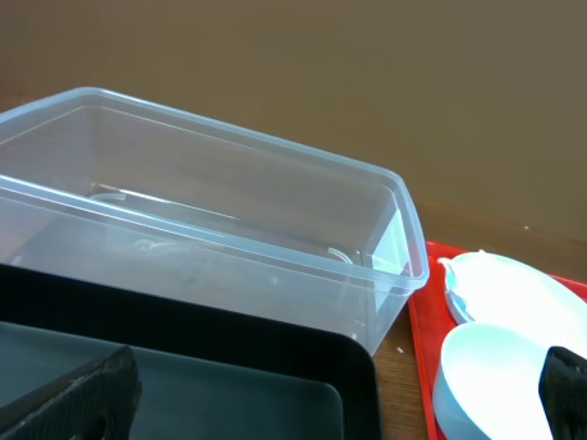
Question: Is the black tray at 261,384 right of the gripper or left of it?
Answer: Easy: left.

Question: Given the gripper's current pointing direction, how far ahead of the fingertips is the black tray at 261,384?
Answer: 133mm more.

